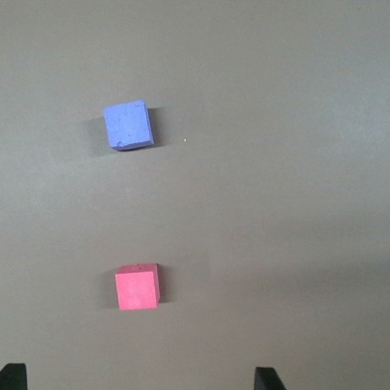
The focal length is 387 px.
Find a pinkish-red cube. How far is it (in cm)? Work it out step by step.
Position in the image: (137, 288)
Opposite edges: (116, 288), (159, 285)
Size in pixels = √((159 − 116)² + (288 − 285)²) = 43 px
Actual size ≈ 6.6 cm
Depth = focal length × actual size ÷ size in pixels = 387 × 6.6 ÷ 43 = 59.4 cm
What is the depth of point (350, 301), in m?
0.637
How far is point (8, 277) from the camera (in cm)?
66.5
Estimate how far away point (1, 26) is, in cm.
60.5
